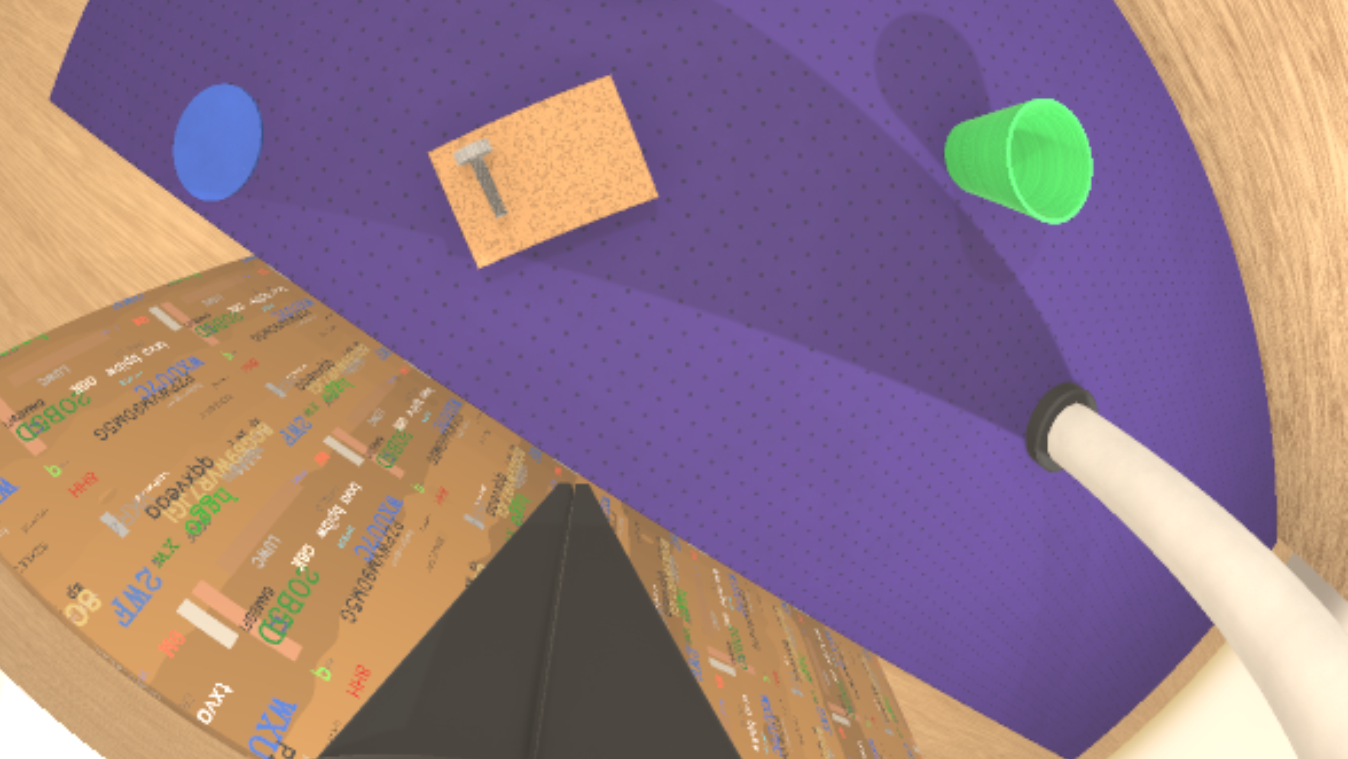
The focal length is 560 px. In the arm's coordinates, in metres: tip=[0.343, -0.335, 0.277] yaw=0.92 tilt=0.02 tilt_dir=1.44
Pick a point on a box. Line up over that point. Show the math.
Box: pixel (546, 170)
Spot straight below the gripper: (598, 282)
Offset right in the image ≈ -0.033 m
Offset up in the image ≈ 0.079 m
Image right, in the arm's axes = (cos(yaw), sin(yaw)) = (cos(0.92), sin(0.92)) = (0.606, 0.796)
Image up, in the arm's axes = (-sin(yaw), cos(yaw)) = (-0.796, 0.606)
Move = offset right * image right + offset up * image up = -0.033 * (0.606, 0.796) + 0.079 * (-0.796, 0.606) = (-0.083, 0.022) m
Goal = tip + move = (0.343, -0.335) + (-0.083, 0.022) = (0.260, -0.313) m
Length of the move = sqrt((-0.083)^2 + 0.022^2) = 0.086 m
Lined up already (within 0.02 m)? 0.086 >= 0.02, so no
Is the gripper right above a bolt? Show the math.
Bolt: pixel (482, 173)
Spot straight below the gripper: (598, 282)
Offset right in the image ≈ -0.071 m
Offset up in the image ≈ 0.079 m
Image right, in the arm's axes = (cos(yaw), sin(yaw)) = (cos(0.92), sin(0.92)) = (0.606, 0.796)
Image up, in the arm's axes = (-sin(yaw), cos(yaw)) = (-0.796, 0.606)
Move = offset right * image right + offset up * image up = -0.071 * (0.606, 0.796) + 0.079 * (-0.796, 0.606) = (-0.106, -0.009) m
Goal = tip + move = (0.343, -0.335) + (-0.106, -0.009) = (0.237, -0.344) m
Length of the move = sqrt((-0.106)^2 + (-0.009)^2) = 0.106 m
Lined up (within 0.02 m)? 0.106 >= 0.02, so no
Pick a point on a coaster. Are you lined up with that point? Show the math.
Coaster: pixel (218, 143)
Spot straight below the gripper: (598, 282)
Offset right in the image ≈ -0.301 m
Offset up in the image ≈ 0.133 m
Image right, in the arm's axes = (cos(yaw), sin(yaw)) = (cos(0.92), sin(0.92)) = (0.606, 0.796)
Image up, in the arm's axes = (-sin(yaw), cos(yaw)) = (-0.796, 0.606)
Move = offset right * image right + offset up * image up = -0.301 * (0.606, 0.796) + 0.133 * (-0.796, 0.606) = (-0.288, -0.159) m
Goal = tip + move = (0.343, -0.335) + (-0.288, -0.159) = (0.055, -0.494) m
Length of the move = sqrt((-0.288)^2 + (-0.159)^2) = 0.329 m
Lined up (within 0.02 m)? 0.329 >= 0.02, so no
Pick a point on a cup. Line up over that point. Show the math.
Cup: pixel (1037, 159)
Spot straight below the gripper: (598, 282)
Offset right in the image ≈ 0.323 m
Offset up in the image ≈ 0.125 m
Image right, in the arm's axes = (cos(yaw), sin(yaw)) = (cos(0.92), sin(0.92)) = (0.606, 0.796)
Image up, in the arm's axes = (-sin(yaw), cos(yaw)) = (-0.796, 0.606)
Move = offset right * image right + offset up * image up = 0.323 * (0.606, 0.796) + 0.125 * (-0.796, 0.606) = (0.096, 0.333) m
Goal = tip + move = (0.343, -0.335) + (0.096, 0.333) = (0.439, -0.002) m
Length of the move = sqrt(0.096^2 + 0.333^2) = 0.347 m
Lined up already (within 0.02 m)? 0.347 >= 0.02, so no
